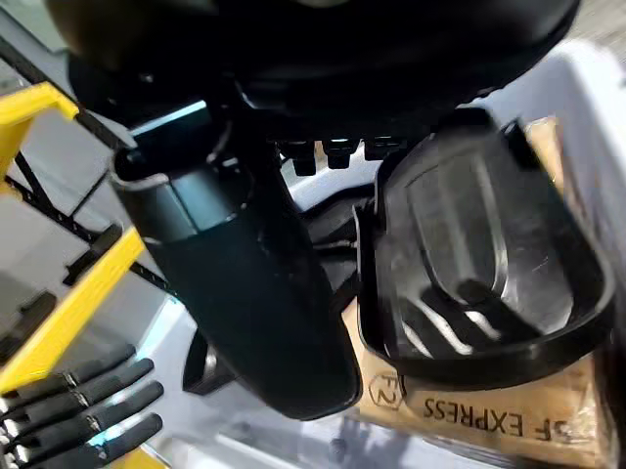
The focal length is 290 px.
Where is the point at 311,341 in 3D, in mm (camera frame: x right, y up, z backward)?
(0, -26, -76)

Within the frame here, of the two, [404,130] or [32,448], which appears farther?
[32,448]

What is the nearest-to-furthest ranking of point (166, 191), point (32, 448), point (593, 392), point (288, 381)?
point (166, 191) → point (288, 381) → point (593, 392) → point (32, 448)

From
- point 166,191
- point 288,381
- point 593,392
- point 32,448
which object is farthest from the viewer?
point 32,448

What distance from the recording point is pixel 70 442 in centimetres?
19.9

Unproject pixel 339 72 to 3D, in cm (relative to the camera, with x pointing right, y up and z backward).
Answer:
(0.5, 2.9, -5.0)

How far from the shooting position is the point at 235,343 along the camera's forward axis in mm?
70

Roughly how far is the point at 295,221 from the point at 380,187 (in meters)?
0.249

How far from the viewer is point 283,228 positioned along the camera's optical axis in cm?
6.8

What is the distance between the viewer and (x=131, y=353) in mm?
247

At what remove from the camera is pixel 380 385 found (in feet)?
0.653

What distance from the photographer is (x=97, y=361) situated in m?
0.230

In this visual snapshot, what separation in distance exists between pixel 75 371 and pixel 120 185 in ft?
0.786

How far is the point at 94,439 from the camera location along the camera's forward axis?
0.206 meters

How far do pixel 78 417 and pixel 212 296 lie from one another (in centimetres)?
23.3

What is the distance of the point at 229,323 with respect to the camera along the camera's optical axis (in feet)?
0.221

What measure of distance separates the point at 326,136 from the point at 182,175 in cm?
3.4

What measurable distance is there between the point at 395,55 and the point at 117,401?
0.936ft

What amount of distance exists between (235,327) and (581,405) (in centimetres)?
16.4

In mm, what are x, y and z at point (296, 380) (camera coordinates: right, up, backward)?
(-4, -37, -79)

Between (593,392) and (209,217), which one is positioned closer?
(209,217)

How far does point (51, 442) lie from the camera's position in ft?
0.633
